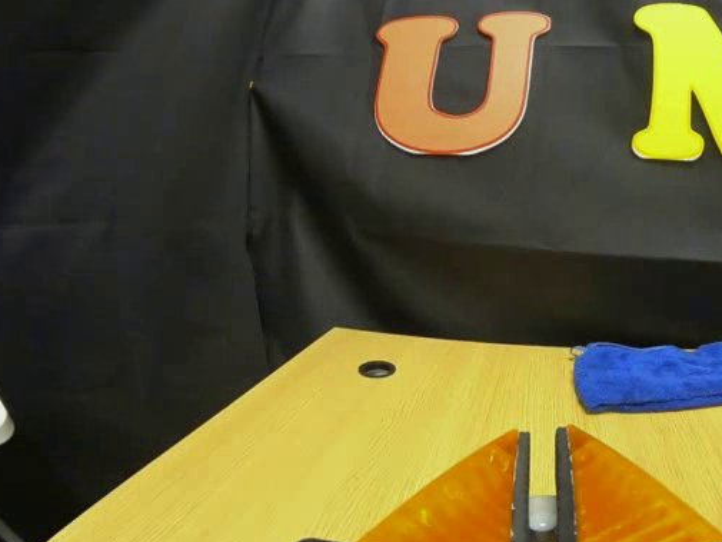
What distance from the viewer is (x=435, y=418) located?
0.494m

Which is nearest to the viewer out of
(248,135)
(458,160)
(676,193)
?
(676,193)

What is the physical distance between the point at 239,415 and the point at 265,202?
479 mm

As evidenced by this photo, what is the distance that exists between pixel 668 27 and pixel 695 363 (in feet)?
1.917

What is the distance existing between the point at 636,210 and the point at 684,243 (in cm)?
9.0

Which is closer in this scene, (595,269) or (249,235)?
(595,269)

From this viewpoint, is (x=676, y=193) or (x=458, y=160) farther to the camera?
(x=458, y=160)

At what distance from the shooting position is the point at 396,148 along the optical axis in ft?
2.414

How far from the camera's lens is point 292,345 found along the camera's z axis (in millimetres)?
904

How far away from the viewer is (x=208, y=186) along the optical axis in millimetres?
810

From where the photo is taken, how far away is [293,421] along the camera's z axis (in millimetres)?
503

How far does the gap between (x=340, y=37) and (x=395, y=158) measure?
1.006ft

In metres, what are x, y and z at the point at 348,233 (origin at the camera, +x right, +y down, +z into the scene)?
(-0.024, -0.071, 0.793)

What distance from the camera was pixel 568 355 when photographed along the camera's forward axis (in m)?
0.624

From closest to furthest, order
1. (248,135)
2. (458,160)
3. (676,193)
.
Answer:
(676,193) → (458,160) → (248,135)

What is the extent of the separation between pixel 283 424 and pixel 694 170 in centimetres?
66.4

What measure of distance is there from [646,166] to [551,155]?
0.146m

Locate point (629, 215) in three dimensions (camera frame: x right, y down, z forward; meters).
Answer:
(0.375, -0.091, 0.559)

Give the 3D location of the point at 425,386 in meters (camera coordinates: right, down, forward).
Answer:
(0.076, 0.170, 0.577)

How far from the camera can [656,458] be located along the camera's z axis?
0.347m

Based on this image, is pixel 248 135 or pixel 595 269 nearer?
pixel 595 269

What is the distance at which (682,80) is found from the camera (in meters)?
0.490

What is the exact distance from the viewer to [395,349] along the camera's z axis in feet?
2.317
